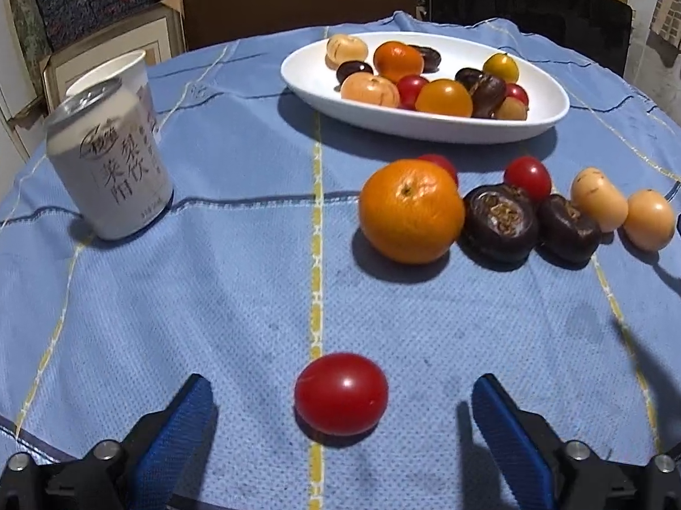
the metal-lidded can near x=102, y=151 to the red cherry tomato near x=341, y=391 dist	165 mm
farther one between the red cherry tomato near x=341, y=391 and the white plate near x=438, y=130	the white plate
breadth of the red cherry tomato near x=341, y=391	31 mm
